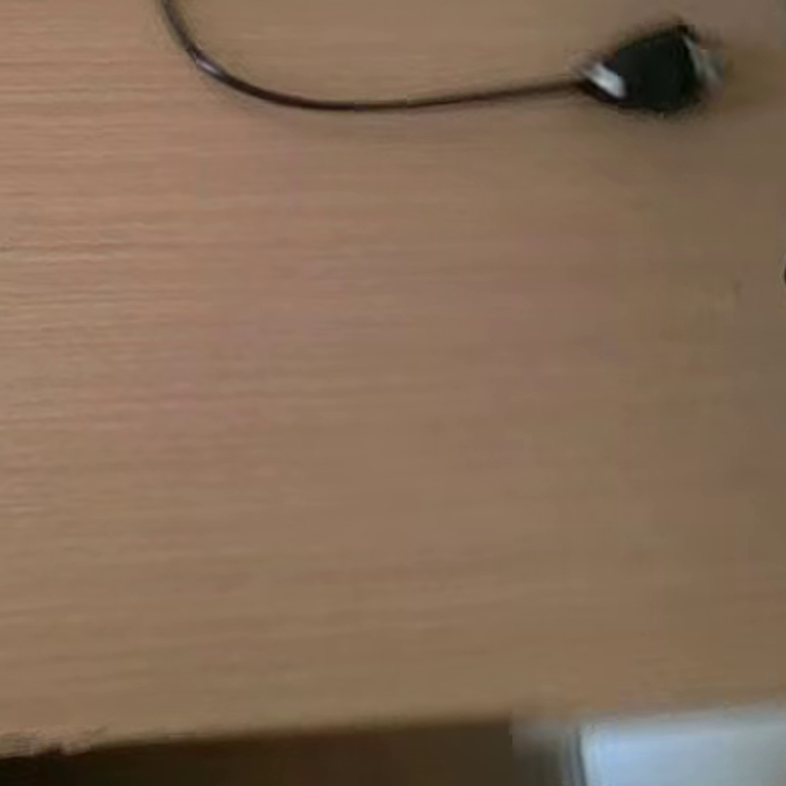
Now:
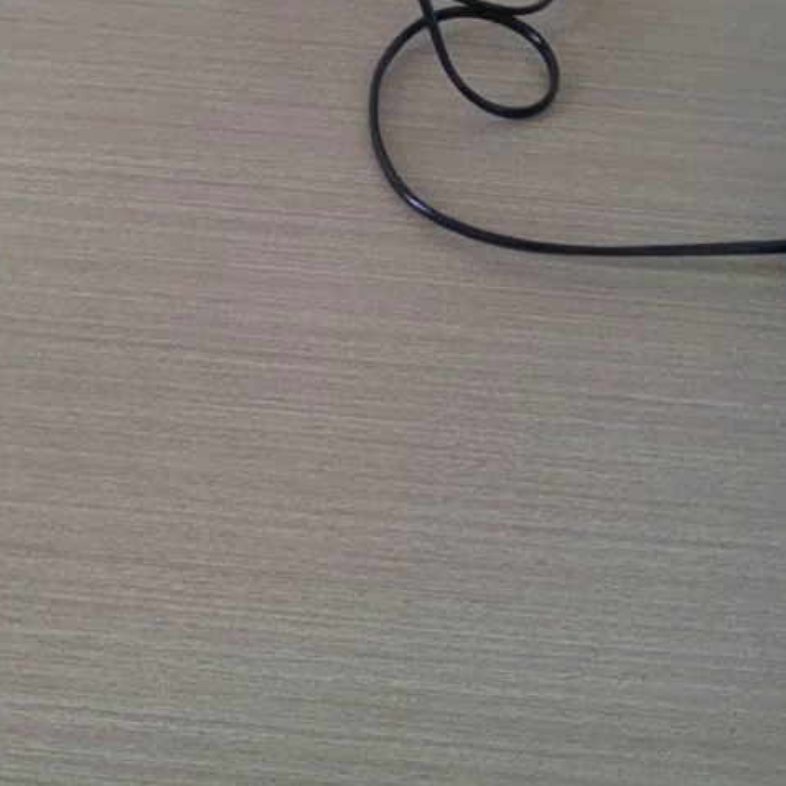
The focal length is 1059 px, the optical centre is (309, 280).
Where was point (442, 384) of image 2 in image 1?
[250, 258]
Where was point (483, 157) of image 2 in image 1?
[277, 8]
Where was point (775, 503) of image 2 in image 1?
[558, 337]
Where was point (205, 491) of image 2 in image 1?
[31, 395]
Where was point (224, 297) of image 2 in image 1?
[28, 191]
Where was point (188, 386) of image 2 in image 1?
[2, 289]
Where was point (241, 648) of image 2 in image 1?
[82, 539]
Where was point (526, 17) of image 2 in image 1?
out of view
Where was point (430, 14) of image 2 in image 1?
out of view
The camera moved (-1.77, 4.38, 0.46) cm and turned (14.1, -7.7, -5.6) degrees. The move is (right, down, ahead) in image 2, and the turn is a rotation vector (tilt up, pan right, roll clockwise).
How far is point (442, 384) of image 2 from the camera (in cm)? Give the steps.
Same point in image 1: (250, 258)
Lens distortion: small
Without the rotation = (250, 258) rotated by (-14.1, 7.7, 5.6) degrees = (383, 524)
Parallax in y = 524 - 384 = 140 px
Pixels from centre = 524 - 280 = 244 px
Depth = (focal length * move down - pixels from centre * move ahead) / parallax = (1059 * 4.38 - 244 * 0.46) / 140 = (4638.42 - 112.24) / 140 = 4526.18 / 140 = 32.3 cm
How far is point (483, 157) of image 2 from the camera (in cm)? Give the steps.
Same point in image 1: (277, 8)
Lens distortion: small
Without the rotation = (277, 8) rotated by (-14.1, 7.7, 5.6) degrees = (432, 279)
Parallax in y = 279 - 157 = 122 px
Pixels from centre = 279 - 280 = -1 px
Depth = (focal length * move down - pixels from centre * move ahead) / parallax = (1059 * 4.38 - (-1) * 0.46) / 122 = (4638.42 - (-0.46)) / 122 = 4638.88 / 122 = 38.0 cm
